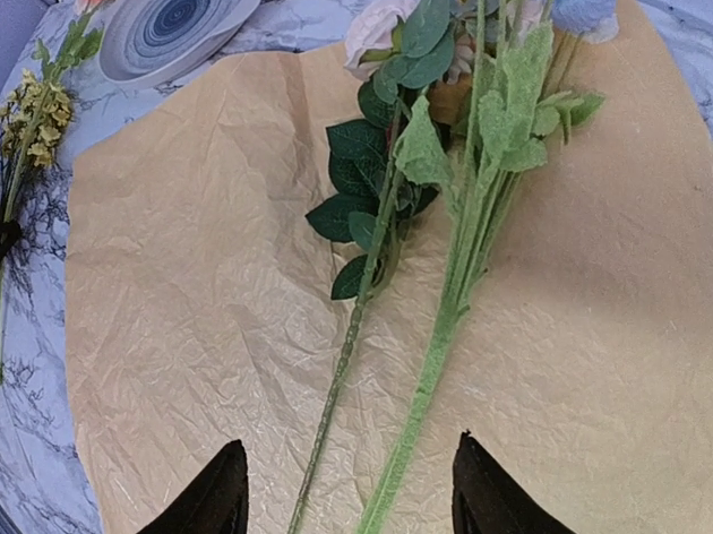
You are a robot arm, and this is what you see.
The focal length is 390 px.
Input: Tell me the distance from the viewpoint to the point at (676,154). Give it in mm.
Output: 190
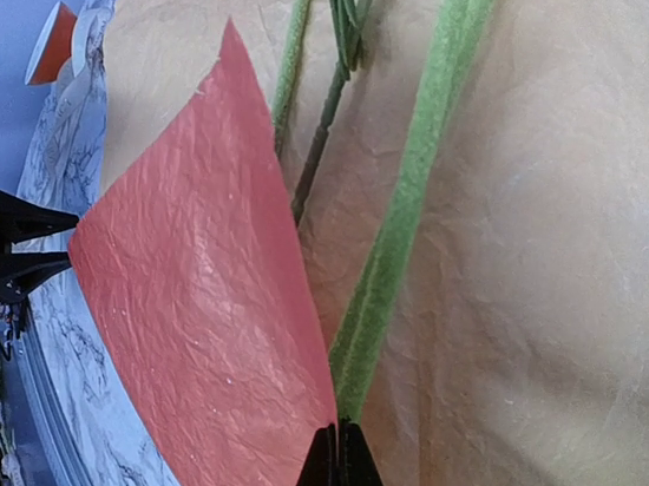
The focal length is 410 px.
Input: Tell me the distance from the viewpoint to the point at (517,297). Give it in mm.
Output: 98
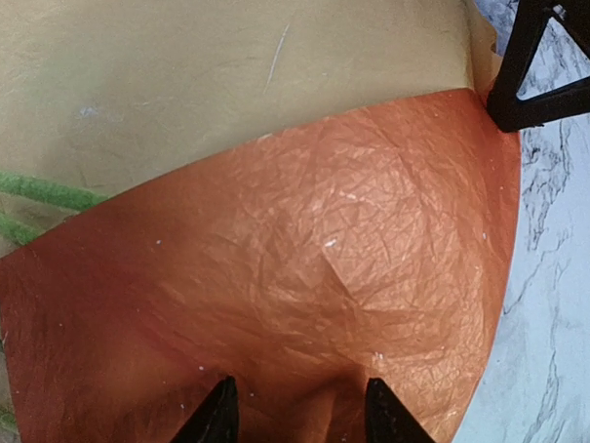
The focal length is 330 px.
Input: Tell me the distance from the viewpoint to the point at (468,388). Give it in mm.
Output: 104
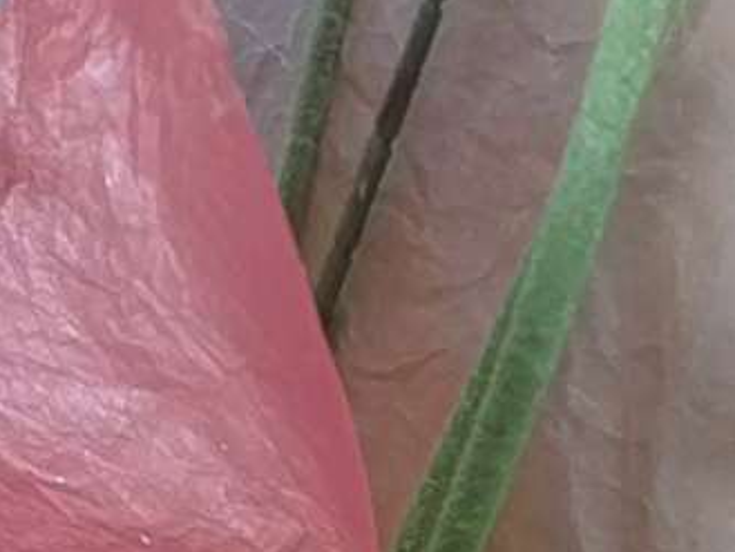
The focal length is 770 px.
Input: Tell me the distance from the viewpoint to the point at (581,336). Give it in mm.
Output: 117
